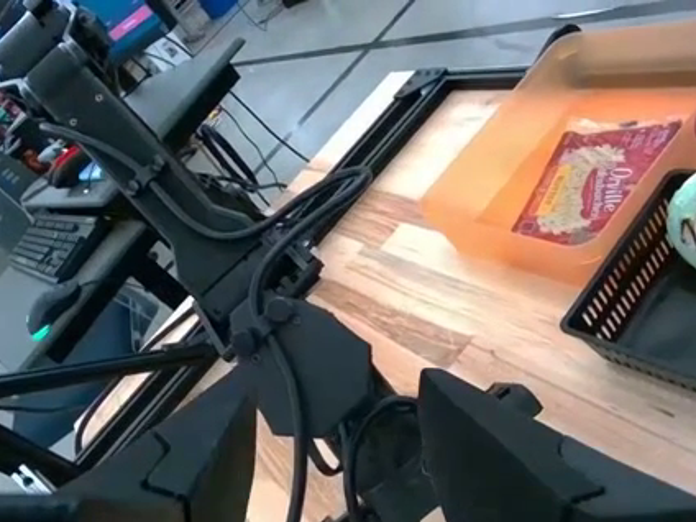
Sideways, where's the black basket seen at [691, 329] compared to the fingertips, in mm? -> 270mm right.
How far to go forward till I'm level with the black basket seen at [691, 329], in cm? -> 24.4cm.
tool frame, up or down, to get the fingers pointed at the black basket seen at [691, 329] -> Down.
